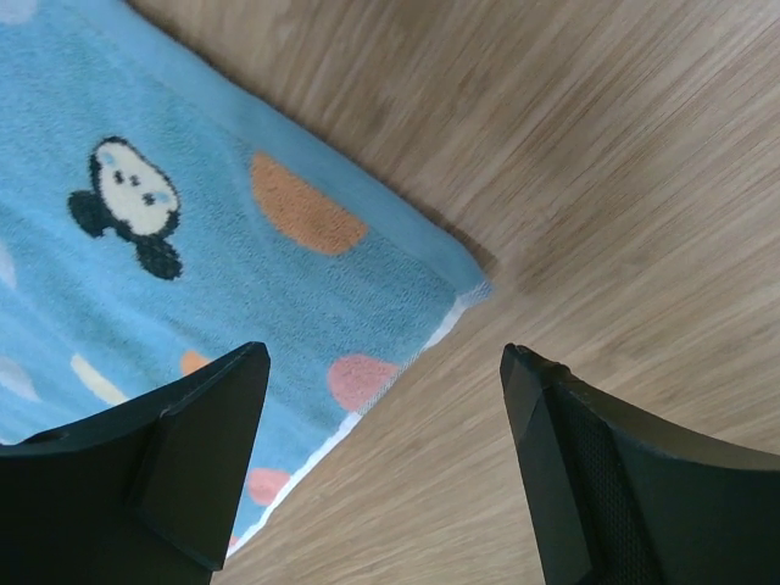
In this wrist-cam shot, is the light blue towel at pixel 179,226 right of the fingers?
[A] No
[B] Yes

[A]

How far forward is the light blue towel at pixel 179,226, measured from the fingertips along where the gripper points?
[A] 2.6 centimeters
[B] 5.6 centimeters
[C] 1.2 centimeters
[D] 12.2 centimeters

[B]

